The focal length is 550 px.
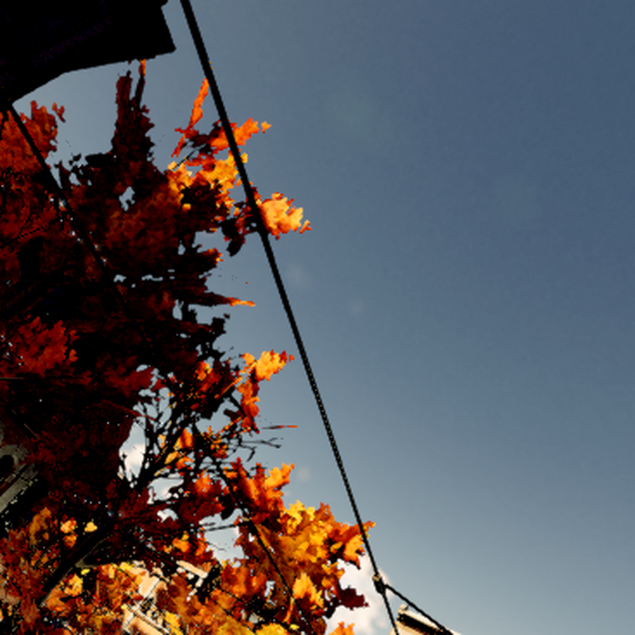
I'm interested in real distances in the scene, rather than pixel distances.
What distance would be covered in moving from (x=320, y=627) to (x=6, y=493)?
324 inches

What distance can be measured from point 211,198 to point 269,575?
9.91m

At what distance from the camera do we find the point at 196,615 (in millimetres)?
12335

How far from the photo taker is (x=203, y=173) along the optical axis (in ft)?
26.3

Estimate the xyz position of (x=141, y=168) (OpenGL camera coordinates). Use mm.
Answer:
(-2468, 2033, -7659)

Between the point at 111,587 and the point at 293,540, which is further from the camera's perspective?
the point at 111,587

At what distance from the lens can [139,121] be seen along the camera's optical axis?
27.1 feet

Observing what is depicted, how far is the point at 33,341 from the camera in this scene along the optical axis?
6650mm

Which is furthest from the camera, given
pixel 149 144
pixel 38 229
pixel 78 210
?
pixel 149 144

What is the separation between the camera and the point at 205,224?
26.7ft

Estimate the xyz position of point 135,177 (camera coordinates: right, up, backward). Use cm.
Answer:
(-256, 193, -770)

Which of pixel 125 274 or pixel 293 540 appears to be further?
pixel 293 540

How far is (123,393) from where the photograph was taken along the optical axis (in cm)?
725

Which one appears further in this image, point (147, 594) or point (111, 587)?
point (147, 594)

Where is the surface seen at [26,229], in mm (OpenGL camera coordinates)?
(-3864, 1157, -7109)

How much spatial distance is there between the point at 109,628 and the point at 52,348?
96.8ft

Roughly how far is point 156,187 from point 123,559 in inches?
309

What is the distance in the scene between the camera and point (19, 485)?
1213 cm

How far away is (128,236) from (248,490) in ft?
21.0

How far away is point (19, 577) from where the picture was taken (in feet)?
28.1

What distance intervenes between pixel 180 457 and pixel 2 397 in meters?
6.03

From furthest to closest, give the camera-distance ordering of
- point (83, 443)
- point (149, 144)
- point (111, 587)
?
point (111, 587), point (83, 443), point (149, 144)

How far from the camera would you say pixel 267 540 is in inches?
544
